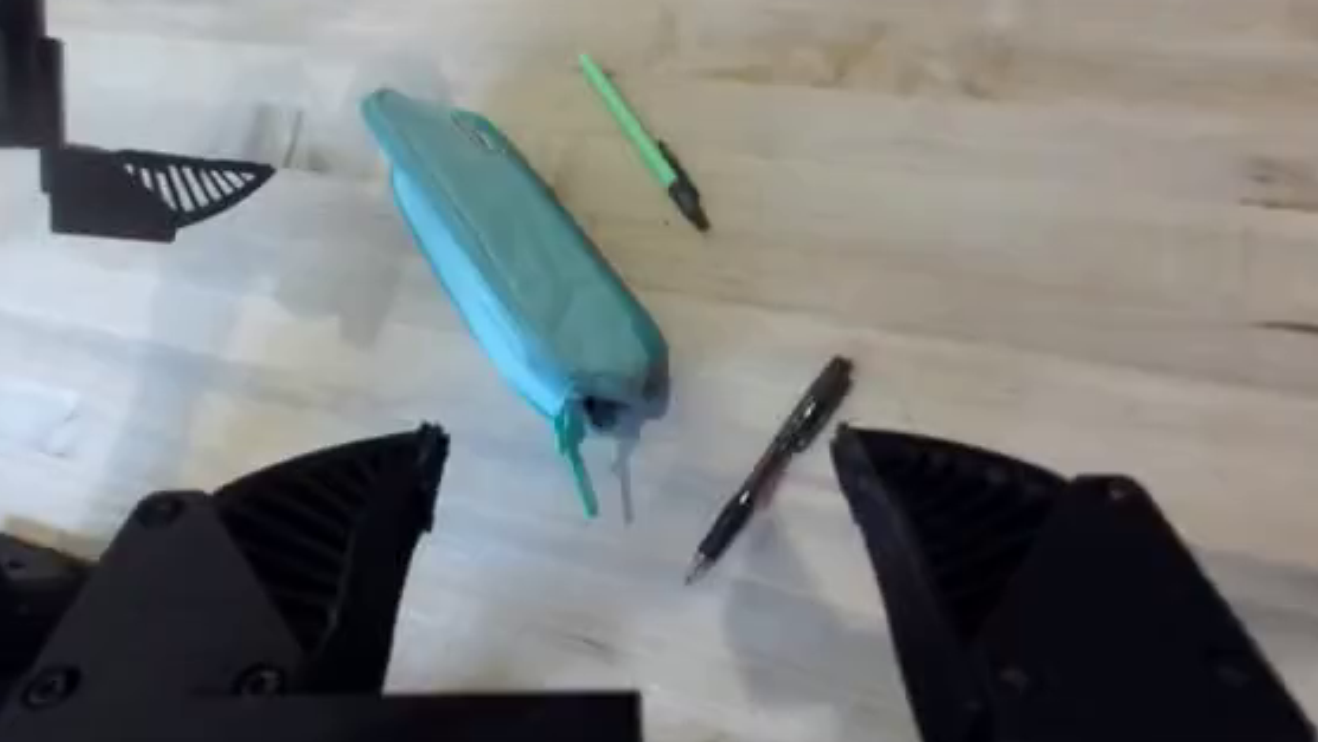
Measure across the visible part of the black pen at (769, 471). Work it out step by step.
True size ~ 14.4 cm
Opposite edges: (690, 582), (849, 361)
Apparent size = sqrt((849 - 690)**2 + (582 - 361)**2) = 272 px
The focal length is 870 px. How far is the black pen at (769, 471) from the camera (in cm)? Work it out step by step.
Distance from the camera = focal length * true size / apparent size = 870 * 14.4 / 272 = 46.1 cm
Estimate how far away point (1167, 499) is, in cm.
40.5
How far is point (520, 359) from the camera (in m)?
0.43
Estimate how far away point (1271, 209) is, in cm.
42.0
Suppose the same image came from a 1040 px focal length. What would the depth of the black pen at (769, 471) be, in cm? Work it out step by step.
Distance from the camera = focal length * true size / apparent size = 1040 * 14.4 / 272 = 55.1 cm
